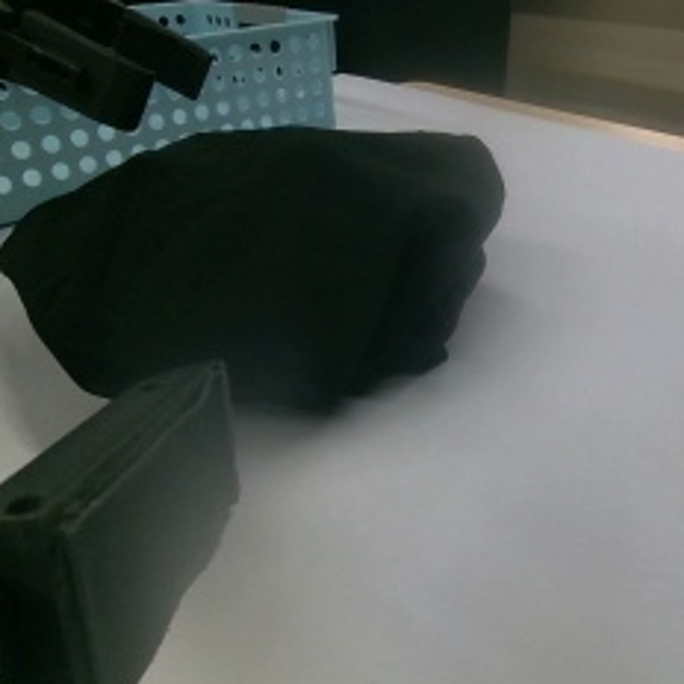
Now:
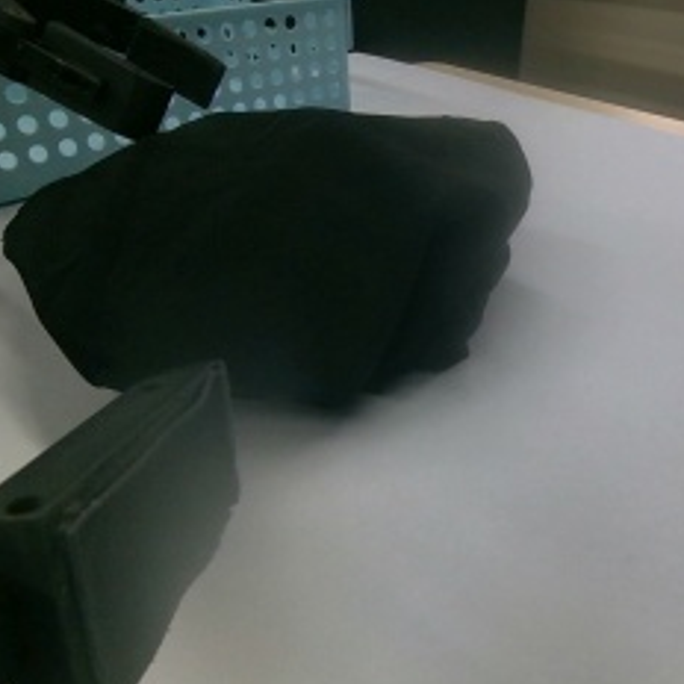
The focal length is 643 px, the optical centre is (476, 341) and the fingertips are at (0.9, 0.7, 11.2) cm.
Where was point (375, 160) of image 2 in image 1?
[353, 173]
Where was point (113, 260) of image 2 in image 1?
[104, 272]
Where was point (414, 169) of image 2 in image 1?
[390, 180]
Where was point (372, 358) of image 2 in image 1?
[353, 361]
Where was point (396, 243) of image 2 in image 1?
[372, 249]
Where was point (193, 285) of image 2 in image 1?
[180, 294]
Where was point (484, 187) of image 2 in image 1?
[457, 196]
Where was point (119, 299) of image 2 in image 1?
[110, 308]
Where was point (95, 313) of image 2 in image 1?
[87, 323]
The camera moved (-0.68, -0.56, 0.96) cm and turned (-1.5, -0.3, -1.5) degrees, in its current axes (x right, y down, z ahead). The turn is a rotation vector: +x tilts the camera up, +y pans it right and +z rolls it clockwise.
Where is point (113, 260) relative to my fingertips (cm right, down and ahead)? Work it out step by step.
Same point in image 1: (104, 272)
Lens distortion: small
Corrected for the turn = (104, 272) rotated by (1.5, 0.3, 1.5) degrees = (109, 245)
Disparity in y = 245 - 260 = -15 px
Pixels from centre = 245 - 341 = -96 px
Depth = (focal length * move down - pixels from centre * move ahead) / disparity = (643 * (-0.56) - (-96) * 0.96) / (-15) = (-360.08 - (-92.16)) / (-15) = -267.92 / (-15) = 17.9 cm
Right of the camera = (x - centre x) * depth / focal length = (113 - 476) * 17.9 / 643 = -10.1 cm
Down from the camera = (y - centre y) * depth / focal length = (260 - 341) * 17.9 / 643 = -2.3 cm
Offset = (right, down, depth) - fingertips = (-10.1, -2.3, 17.9) - (0.9, 0.7, 11.2) = (-11.0, -3.0, 6.7) cm
Would the fingertips close on that exact spot? no
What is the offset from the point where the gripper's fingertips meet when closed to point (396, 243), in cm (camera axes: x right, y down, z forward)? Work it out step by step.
Same point in image 1: (372, 249)
Lens distortion: small
Corrected for the turn = (372, 249) rotated by (1.5, 0.3, 1.5) degrees = (378, 229)
Disparity in x = 378 - 396 = -18 px
Pixels from centre = 378 - 476 = -98 px
Depth = (focal length * move right - pixels from centre * move ahead) / disparity = (643 * (-0.68) - (-98) * 0.96) / (-18) = (-437.24 - (-94.08)) / (-18) = -343.16 / (-18) = 19.1 cm
Right of the camera = (x - centre x) * depth / focal length = (396 - 476) * 19.1 / 643 = -2.4 cm
Down from the camera = (y - centre y) * depth / focal length = (243 - 341) * 19.1 / 643 = -2.9 cm
Offset = (right, down, depth) - fingertips = (-2.4, -2.9, 19.1) - (0.9, 0.7, 11.2) = (-3.3, -3.6, 7.9) cm
Would the fingertips close on that exact spot? no
